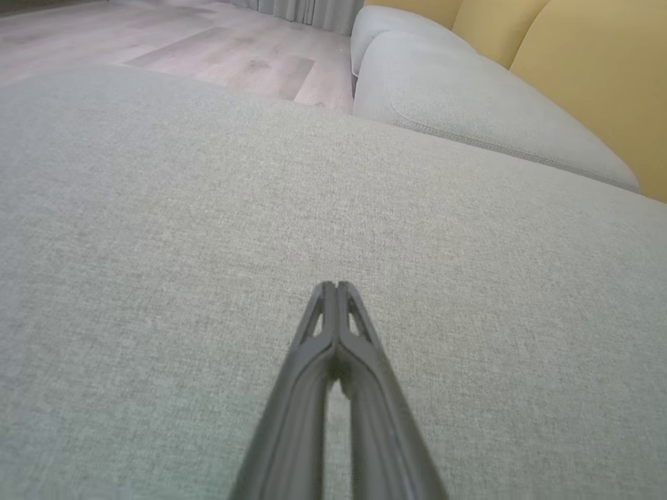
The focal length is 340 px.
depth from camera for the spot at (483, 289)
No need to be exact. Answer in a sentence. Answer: From the lens, the spot at (483, 289) is about 21 centimetres away.
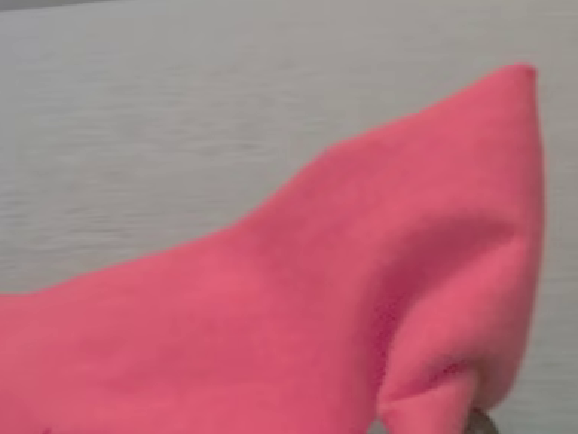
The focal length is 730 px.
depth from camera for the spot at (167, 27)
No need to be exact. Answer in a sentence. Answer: From the lens, the spot at (167, 27) is about 33 centimetres away.
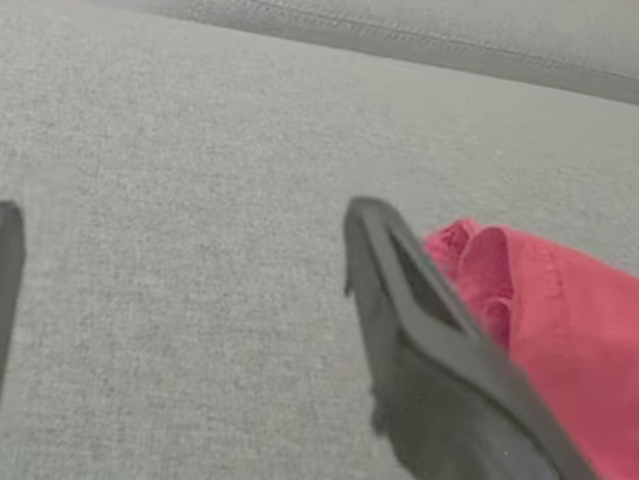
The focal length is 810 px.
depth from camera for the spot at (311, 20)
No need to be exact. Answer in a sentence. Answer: From the lens, the spot at (311, 20) is about 63 centimetres away.
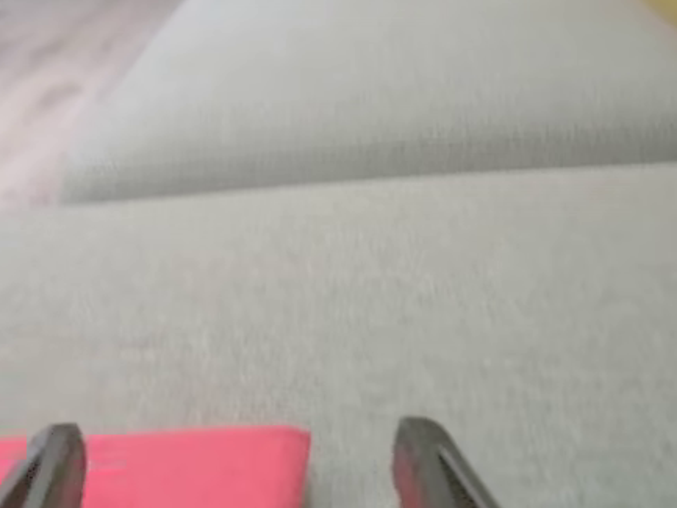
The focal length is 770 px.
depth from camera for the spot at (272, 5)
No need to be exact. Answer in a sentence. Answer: From the lens, the spot at (272, 5) is about 87 centimetres away.
